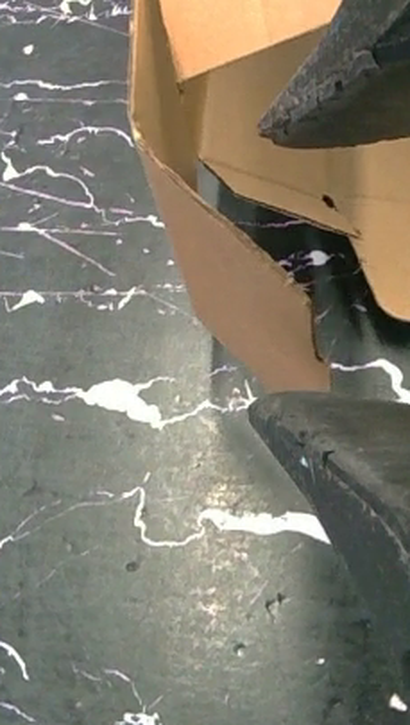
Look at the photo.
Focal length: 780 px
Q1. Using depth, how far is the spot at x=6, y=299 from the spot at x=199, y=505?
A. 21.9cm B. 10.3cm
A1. B

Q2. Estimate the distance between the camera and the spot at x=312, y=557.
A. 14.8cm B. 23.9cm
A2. B

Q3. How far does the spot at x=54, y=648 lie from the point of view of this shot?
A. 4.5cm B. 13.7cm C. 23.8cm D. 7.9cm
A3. C

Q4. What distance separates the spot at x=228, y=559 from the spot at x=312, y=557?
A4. 2.5cm.

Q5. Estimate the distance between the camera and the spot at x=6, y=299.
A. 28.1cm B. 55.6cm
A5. A

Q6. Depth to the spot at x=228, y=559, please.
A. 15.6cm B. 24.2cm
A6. B

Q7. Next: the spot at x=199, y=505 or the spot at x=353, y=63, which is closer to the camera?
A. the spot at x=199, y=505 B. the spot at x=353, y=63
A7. B

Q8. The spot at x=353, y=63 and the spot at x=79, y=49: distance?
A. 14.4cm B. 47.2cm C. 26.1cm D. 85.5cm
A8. C

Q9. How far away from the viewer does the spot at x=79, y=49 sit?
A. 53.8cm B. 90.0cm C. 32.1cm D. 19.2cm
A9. C

